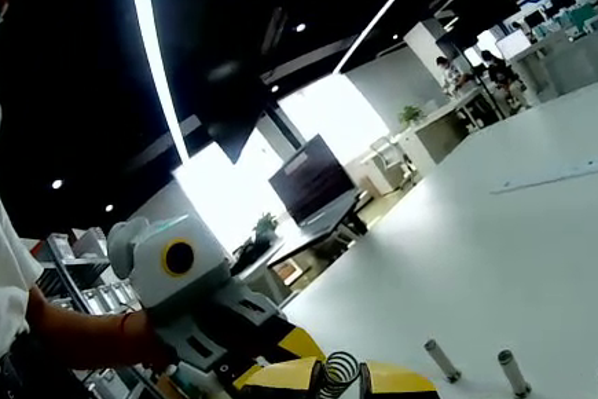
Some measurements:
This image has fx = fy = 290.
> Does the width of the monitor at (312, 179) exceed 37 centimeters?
no
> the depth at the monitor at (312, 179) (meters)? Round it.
1.04 meters
